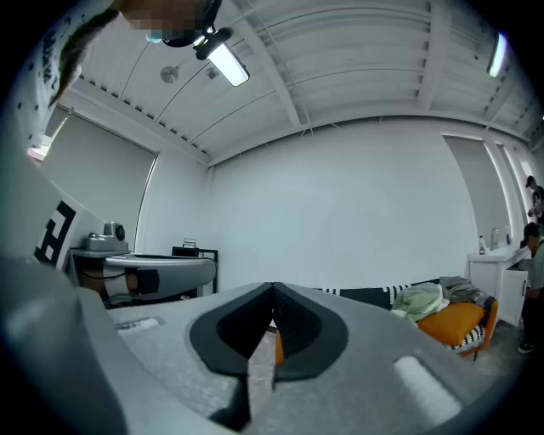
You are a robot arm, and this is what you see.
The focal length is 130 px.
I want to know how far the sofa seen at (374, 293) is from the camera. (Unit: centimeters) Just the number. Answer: 88
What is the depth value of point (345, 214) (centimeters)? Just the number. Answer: 122
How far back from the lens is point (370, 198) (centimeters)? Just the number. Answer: 113
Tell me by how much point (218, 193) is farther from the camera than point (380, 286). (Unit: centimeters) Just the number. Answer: 126
